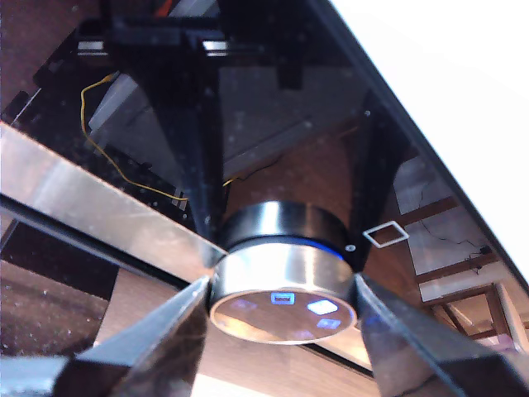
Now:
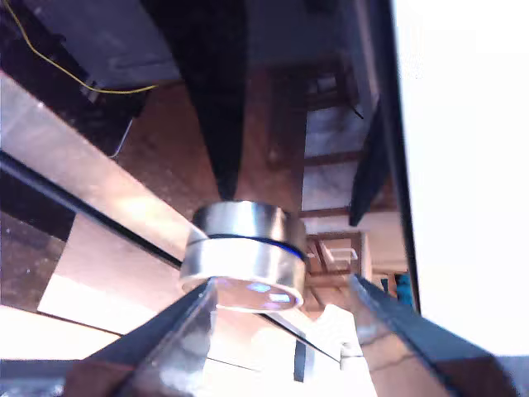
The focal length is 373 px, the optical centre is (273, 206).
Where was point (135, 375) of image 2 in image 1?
on the gripper
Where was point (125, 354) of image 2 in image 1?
on the gripper
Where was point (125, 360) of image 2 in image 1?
on the gripper
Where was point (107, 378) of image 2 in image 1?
on the gripper
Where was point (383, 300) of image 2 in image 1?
on the gripper
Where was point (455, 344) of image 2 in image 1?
on the gripper
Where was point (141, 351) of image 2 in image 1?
on the gripper
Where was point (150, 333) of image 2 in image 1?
on the gripper
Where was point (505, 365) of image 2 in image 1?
on the gripper
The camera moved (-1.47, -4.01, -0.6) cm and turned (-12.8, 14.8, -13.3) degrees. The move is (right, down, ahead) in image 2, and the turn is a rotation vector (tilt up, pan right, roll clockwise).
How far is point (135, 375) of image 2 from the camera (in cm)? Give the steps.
Match in image 1: it moves with the camera, so can't triangulate
Depth by eye ≈ 7.5 cm
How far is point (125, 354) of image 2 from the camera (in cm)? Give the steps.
Match in image 1: it moves with the camera, so can't triangulate
Depth by eye ≈ 8.2 cm
